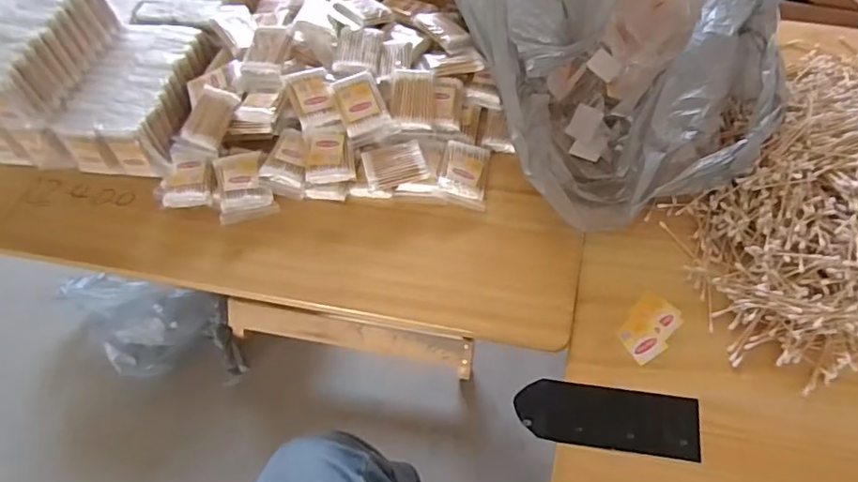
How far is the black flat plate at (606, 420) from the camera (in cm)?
54.6
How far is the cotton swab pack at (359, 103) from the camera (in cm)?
68.0
